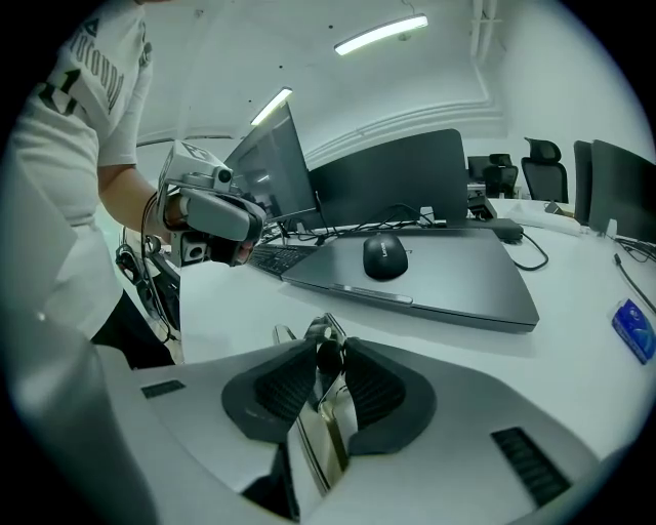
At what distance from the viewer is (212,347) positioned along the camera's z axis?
0.590 ft

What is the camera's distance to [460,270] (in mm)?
162

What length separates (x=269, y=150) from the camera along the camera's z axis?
0.441 meters

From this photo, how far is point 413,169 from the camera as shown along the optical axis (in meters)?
0.357

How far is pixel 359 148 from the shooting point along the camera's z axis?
2934 millimetres

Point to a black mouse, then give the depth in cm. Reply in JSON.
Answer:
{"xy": [385, 256], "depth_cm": 19.1}

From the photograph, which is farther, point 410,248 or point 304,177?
point 304,177

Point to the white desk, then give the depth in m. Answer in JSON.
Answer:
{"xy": [236, 307], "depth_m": 0.267}

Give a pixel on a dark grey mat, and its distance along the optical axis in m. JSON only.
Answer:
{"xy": [452, 282], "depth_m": 0.150}

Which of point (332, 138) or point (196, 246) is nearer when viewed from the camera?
point (196, 246)

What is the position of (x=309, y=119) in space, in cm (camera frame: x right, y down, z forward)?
(-52.3, -346.6, 291.6)

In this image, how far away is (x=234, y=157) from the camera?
53.9cm

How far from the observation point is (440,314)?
5.09 inches

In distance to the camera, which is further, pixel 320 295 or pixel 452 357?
pixel 320 295

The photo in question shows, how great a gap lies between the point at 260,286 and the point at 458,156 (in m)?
0.567

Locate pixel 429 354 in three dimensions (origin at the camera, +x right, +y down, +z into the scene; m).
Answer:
(0.086, 0.079, 0.110)

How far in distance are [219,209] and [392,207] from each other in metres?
0.457

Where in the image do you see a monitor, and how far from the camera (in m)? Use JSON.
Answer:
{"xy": [395, 180], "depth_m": 0.402}

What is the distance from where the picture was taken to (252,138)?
0.444 metres

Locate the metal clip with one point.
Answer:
[321, 339]

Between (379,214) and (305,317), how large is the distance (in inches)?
16.40

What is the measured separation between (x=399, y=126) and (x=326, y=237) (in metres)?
3.206
